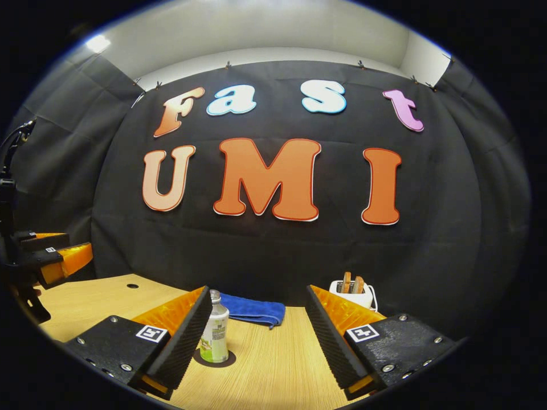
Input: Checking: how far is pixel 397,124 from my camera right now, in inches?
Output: That's 20.9 in.
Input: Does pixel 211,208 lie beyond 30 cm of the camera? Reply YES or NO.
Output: YES
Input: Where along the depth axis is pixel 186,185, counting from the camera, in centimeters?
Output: Its depth is about 57.9 cm.
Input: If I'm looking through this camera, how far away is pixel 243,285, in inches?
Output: Pixel 243,285 sits about 21.2 in away.
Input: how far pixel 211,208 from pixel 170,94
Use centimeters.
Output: 81.0 cm
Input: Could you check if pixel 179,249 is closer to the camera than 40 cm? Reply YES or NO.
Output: NO
